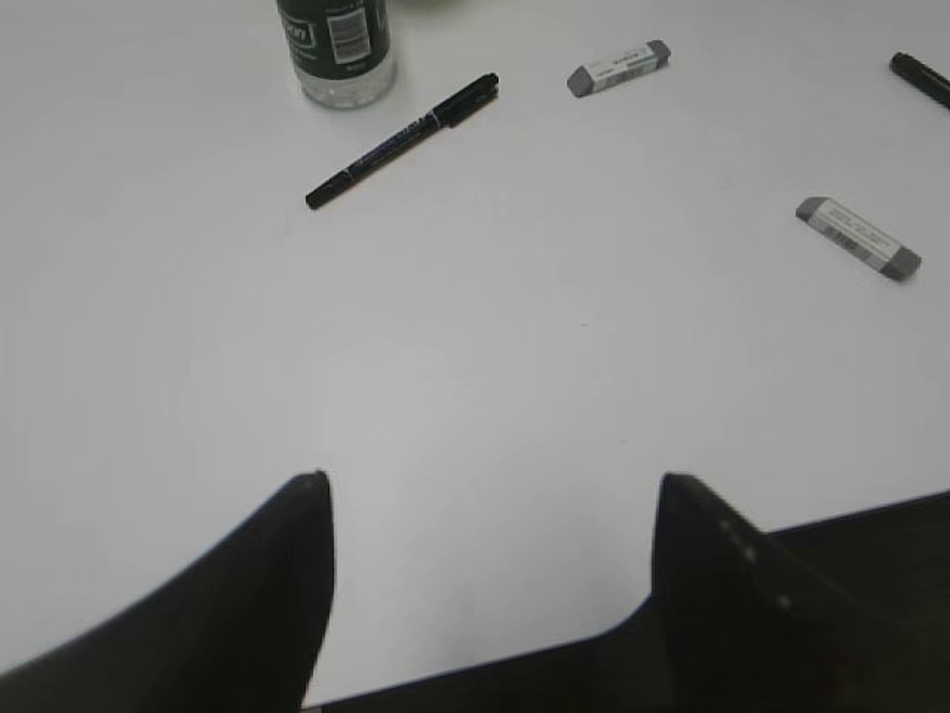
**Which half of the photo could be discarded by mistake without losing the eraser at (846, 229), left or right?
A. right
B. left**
B. left

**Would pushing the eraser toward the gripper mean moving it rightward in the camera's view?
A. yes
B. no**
B. no

